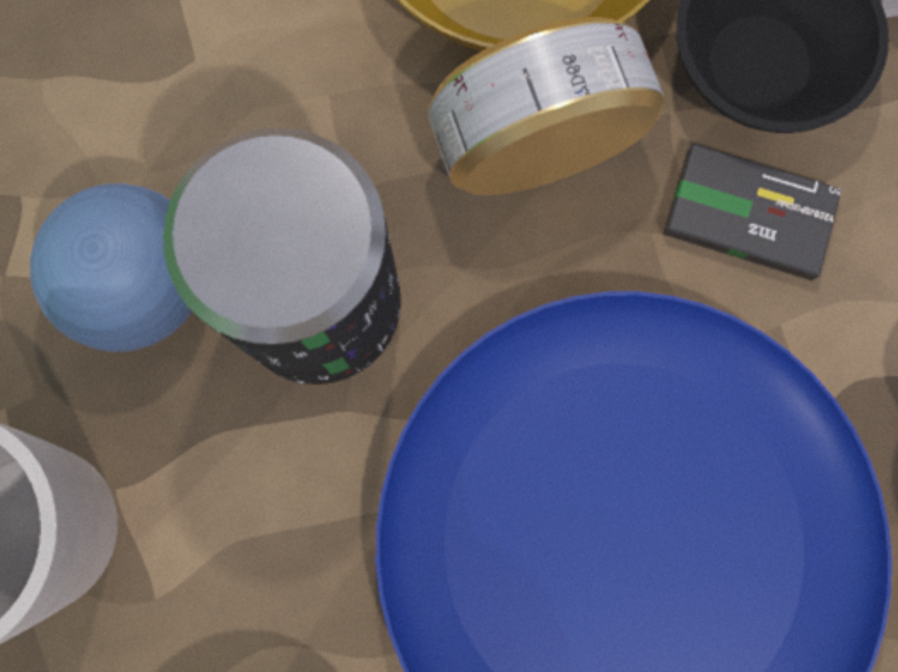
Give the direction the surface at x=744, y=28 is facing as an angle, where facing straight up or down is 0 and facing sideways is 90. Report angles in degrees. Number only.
1
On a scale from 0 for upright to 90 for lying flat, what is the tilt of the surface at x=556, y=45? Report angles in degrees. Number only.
85
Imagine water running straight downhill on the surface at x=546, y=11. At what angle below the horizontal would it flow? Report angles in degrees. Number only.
0
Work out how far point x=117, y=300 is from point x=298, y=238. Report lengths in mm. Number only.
97
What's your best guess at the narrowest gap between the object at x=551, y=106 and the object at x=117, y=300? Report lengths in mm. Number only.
97
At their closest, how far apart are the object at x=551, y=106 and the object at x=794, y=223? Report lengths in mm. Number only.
25
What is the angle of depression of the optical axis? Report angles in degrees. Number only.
81
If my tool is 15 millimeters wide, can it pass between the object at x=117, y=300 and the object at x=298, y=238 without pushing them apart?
no
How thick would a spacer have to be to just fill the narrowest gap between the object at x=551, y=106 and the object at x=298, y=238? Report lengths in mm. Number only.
33
